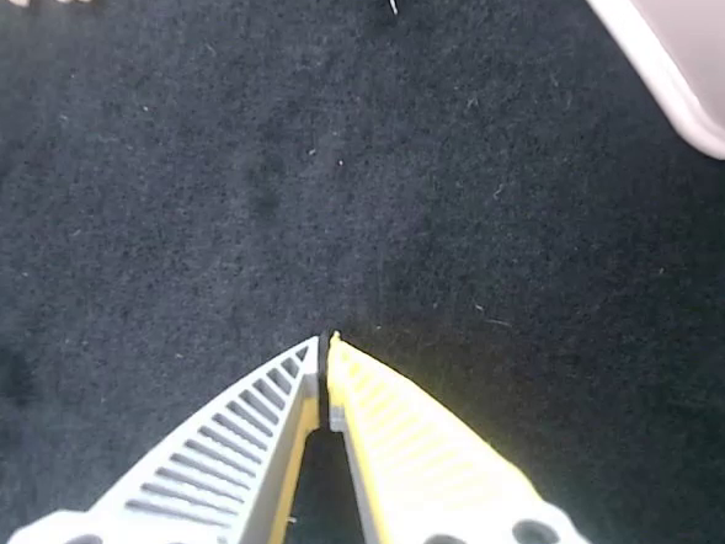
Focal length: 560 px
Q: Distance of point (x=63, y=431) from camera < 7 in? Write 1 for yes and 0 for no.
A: 1
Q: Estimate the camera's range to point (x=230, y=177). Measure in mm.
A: About 140 mm
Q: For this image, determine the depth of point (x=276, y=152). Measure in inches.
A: About 5.5 in
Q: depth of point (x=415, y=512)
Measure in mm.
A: About 75 mm
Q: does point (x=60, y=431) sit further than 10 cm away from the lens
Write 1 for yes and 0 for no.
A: 1
